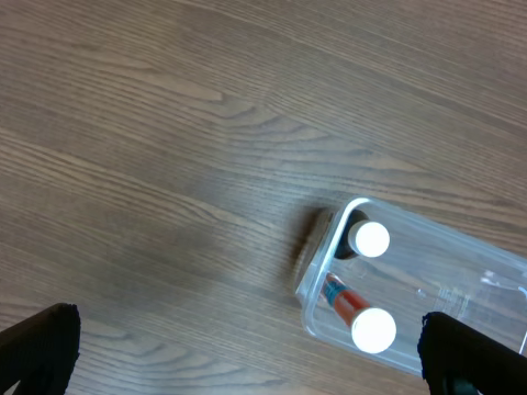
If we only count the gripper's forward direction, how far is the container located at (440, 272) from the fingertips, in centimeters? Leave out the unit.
27.1

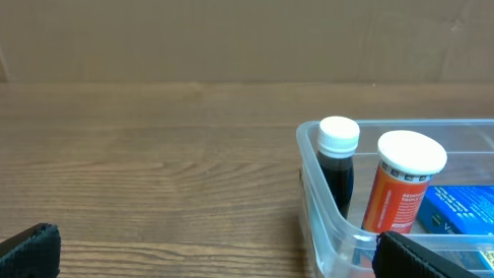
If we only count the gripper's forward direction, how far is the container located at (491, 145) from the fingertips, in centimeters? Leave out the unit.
18.3

